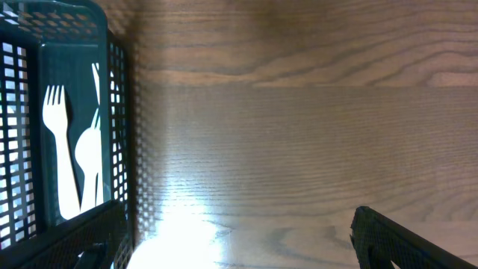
Please estimate how far the fork at pixel column 55, row 116 lies ahead of the gripper tips along its pointing axis.
[A] 18.6 centimetres
[B] 4.0 centimetres
[C] 40.0 centimetres
[D] 8.7 centimetres
[A]
what's the forward distance to the black basket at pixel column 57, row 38 from the fingertips along the tool axis
[A] 21.1 centimetres
[B] 12.5 centimetres
[C] 7.4 centimetres
[A]
To aim at the black basket, where should the TCP go, across and up or down?
[A] left 19.9 centimetres / down 5.7 centimetres
[B] left 19.9 centimetres / up 5.7 centimetres
[C] right 19.9 centimetres / down 5.7 centimetres
[D] right 19.9 centimetres / up 5.7 centimetres
[B]
Estimate how far the fork at pixel column 55, row 116 sits to the left or right of the gripper tips.
[A] left 21.0 centimetres
[B] right 21.0 centimetres
[A]
